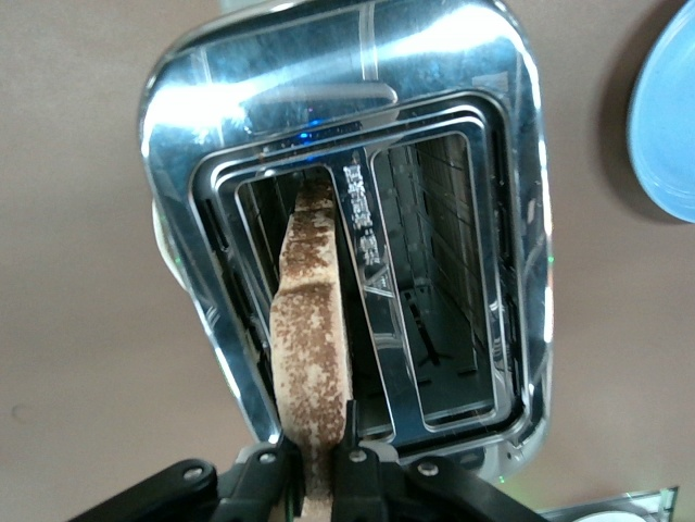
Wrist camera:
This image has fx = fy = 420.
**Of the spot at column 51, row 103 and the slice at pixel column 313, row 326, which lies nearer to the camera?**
That's the slice at pixel column 313, row 326.

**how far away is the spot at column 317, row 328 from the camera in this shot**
Close to 127 mm.

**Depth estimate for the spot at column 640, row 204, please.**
The depth is 366 mm.

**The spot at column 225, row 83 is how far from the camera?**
It's about 142 mm away.

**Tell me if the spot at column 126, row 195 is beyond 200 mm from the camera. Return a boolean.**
True

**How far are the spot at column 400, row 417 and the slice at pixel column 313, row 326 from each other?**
It's about 104 mm.

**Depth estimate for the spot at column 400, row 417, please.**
Approximately 207 mm.

